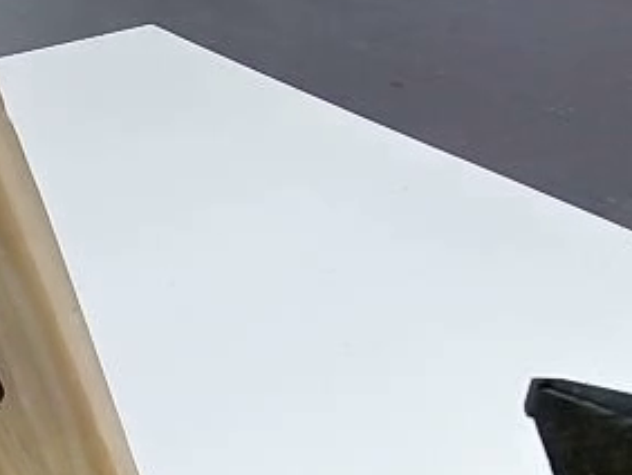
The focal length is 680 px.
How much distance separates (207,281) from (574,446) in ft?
0.944

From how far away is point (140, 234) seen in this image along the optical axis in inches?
16.09

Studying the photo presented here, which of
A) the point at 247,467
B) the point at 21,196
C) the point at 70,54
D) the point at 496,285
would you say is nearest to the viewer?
the point at 21,196

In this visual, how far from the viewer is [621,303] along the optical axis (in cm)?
37.3

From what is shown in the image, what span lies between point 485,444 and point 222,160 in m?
0.289

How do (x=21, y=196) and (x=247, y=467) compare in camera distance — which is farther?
(x=247, y=467)

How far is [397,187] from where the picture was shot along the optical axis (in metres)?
0.471

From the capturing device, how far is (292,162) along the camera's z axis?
496 millimetres

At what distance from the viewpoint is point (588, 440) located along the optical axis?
3.81 inches

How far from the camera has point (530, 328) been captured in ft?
1.151

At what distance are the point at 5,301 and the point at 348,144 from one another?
43.2cm

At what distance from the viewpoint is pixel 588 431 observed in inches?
3.81

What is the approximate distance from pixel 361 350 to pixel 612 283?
147 mm

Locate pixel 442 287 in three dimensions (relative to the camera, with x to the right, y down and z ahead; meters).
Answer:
(0.066, 0.028, 0.376)

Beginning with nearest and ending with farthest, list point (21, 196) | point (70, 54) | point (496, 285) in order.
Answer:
point (21, 196), point (496, 285), point (70, 54)

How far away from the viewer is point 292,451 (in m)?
0.272

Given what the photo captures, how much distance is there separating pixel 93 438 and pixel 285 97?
0.500 m

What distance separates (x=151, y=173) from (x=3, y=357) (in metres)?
0.379

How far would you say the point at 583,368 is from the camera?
329 millimetres

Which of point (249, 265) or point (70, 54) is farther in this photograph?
point (70, 54)

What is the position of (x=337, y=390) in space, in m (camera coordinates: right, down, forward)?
(0.010, 0.069, 0.304)

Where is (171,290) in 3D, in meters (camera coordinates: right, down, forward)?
(-0.078, 0.028, 0.362)

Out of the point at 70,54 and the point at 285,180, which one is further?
the point at 70,54
